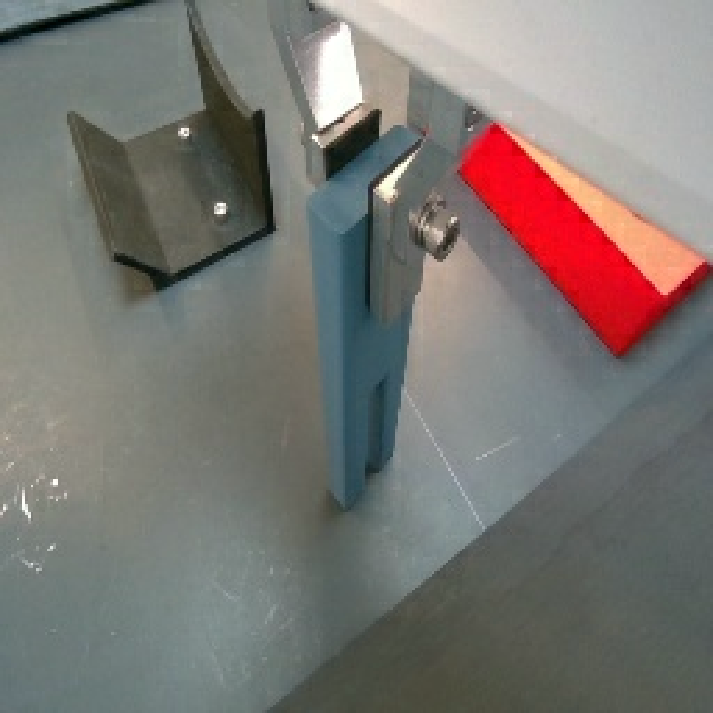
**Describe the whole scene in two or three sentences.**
A blue bar-shaped piece with a slot near its lower end stands upright near the middle of a scuffed grey surface, next to metal gripper parts. To the left is a dark bracket-like object with raised sides and two shiny screw heads. To the right is a bright red block with a paler, orange-pink face, partly hidden by a grey part at the top of the view.

**From the camera's point of view, is the floor at (x=268, y=391) more than 500 millimeters away?**
Nope

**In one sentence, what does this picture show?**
It shows a close-up of metal gripper parts and an upright blue piece above a grey surface, with a dark bracket-like object and a red block nearby.

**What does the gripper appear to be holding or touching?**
A blue slotted bar

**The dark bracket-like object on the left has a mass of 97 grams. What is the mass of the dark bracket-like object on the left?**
97 grams

